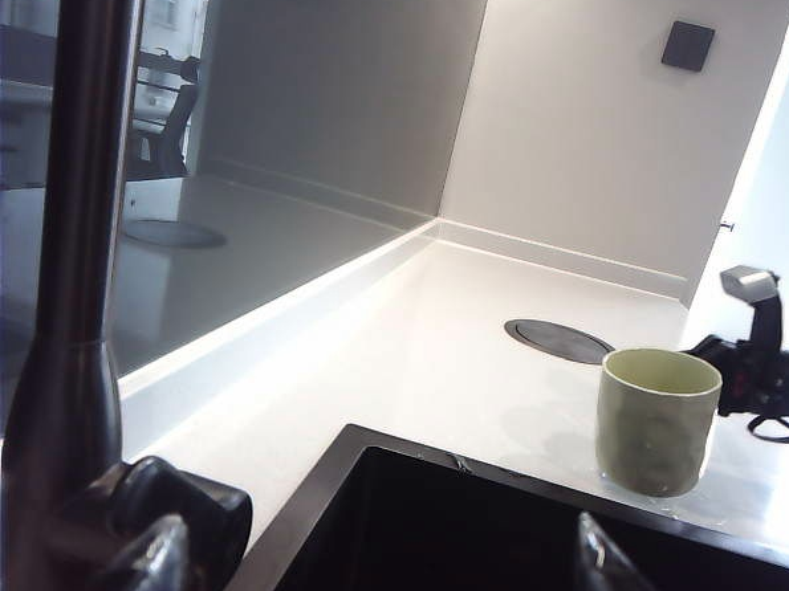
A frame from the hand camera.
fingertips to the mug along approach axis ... 28.6 centimetres
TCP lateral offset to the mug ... right: 17.1 centimetres
